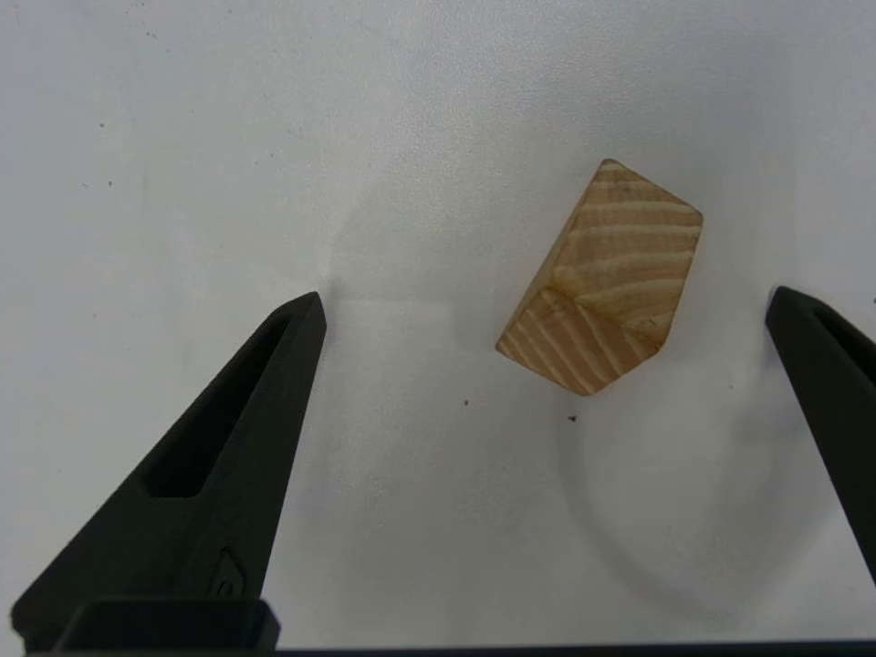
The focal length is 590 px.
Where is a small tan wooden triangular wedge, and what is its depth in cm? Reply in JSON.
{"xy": [589, 325], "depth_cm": 11.0}
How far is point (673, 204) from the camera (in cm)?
12.0
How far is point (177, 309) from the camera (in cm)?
13.6
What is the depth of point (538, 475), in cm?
14.3
